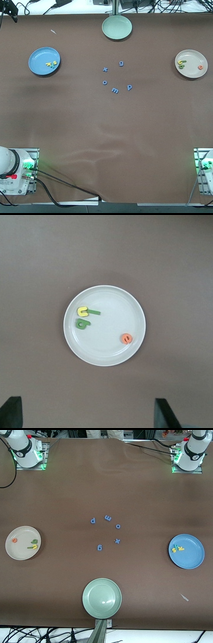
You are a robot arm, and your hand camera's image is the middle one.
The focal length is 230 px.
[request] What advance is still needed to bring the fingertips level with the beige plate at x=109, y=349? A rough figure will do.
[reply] 40 cm from the fingertips.
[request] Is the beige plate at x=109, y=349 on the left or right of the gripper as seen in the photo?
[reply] Right.
